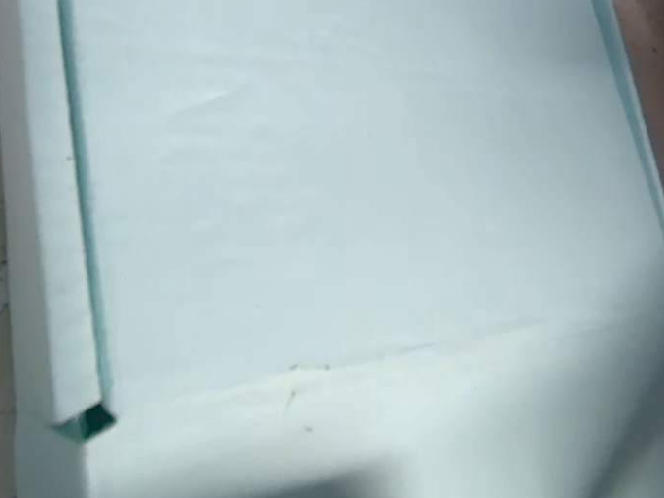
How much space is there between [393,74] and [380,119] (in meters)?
0.011

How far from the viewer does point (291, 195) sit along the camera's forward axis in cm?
11.6

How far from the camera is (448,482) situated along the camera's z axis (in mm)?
123

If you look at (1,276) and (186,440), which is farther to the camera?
(1,276)

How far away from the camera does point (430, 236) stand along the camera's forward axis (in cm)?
13.2

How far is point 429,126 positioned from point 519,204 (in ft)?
0.088

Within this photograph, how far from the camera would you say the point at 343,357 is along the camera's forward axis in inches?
4.44

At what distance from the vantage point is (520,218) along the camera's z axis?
14.7 centimetres

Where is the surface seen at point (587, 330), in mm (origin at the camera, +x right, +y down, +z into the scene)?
(54, 16, 152)

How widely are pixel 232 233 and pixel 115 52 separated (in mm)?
35

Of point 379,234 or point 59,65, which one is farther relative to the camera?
point 379,234

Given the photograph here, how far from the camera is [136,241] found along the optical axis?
0.098m

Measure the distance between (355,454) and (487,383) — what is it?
0.034 m

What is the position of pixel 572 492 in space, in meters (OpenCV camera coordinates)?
(0.047, 0.045, 0.142)

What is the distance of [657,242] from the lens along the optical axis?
0.565 feet

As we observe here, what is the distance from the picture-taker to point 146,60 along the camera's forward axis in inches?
4.19

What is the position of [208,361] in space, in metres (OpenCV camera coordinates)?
(-0.019, 0.016, 0.098)

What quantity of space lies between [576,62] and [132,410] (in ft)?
0.451

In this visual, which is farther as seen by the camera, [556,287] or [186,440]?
[556,287]

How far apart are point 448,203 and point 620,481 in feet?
0.223

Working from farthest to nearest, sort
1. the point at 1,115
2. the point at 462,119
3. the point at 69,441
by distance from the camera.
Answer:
the point at 462,119 > the point at 1,115 > the point at 69,441

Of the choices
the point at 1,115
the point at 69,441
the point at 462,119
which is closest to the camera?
the point at 69,441

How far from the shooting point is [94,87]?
0.329 feet
